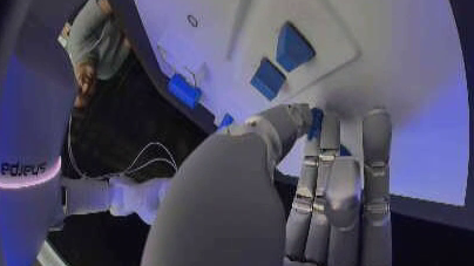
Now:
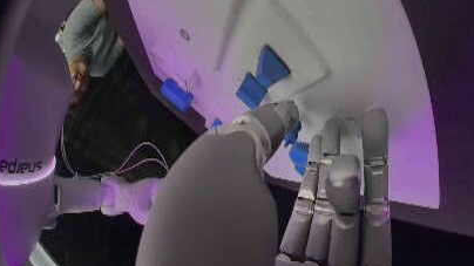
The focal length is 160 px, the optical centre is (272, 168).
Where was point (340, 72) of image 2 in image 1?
[371, 53]
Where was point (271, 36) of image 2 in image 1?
[294, 12]
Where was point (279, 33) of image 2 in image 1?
[304, 8]
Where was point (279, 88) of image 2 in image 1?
[301, 73]
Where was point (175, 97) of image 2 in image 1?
[183, 94]
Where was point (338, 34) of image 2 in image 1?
[371, 10]
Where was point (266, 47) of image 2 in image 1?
[288, 24]
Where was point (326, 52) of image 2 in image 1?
[356, 30]
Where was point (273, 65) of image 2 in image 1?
[296, 44]
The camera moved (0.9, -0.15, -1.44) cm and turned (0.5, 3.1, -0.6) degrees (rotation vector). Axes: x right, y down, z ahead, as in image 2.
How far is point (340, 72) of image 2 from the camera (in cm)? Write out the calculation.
Match in image 1: (371, 53)
Lens distortion: too large to triangulate
Estimated depth ≈ 8.8 cm
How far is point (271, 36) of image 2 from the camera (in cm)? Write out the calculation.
Match in image 1: (294, 12)
Lens distortion: too large to triangulate
Estimated depth ≈ 8.6 cm
